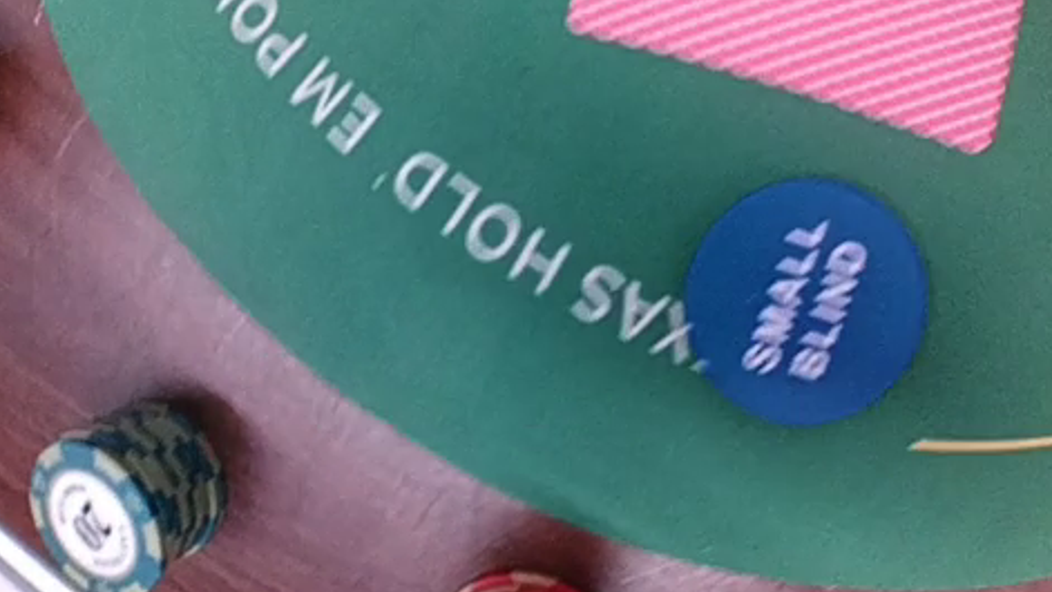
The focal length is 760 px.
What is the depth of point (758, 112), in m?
0.138
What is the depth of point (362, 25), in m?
0.141
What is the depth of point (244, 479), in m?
0.171
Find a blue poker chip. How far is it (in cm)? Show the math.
Position in the image: (805, 296)
Opposite edges: (807, 179), (807, 425)
Size in the image = 425 - 179 = 246 px
Physical size ≈ 4.9 cm
Depth = focal length * physical size / size in the image = 760 * 4.9 / 246 = 15.1 cm
